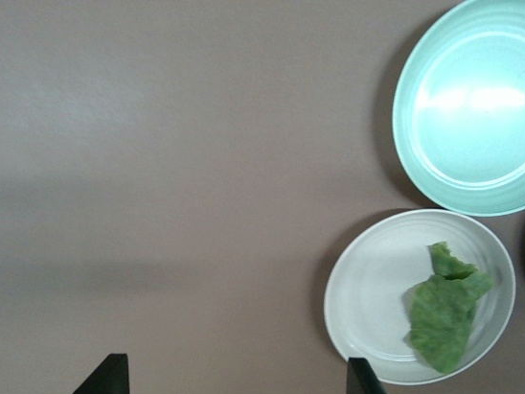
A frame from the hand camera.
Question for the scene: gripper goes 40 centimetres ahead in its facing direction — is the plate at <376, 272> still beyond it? no
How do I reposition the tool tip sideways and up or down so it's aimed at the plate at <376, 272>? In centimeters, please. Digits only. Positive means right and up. (13.4, 0.0)
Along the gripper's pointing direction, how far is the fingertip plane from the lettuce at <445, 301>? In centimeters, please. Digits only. 22.2
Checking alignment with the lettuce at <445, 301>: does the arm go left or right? right
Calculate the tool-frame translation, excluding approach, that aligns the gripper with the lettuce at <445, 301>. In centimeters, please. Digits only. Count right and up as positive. (20.2, -2.8)
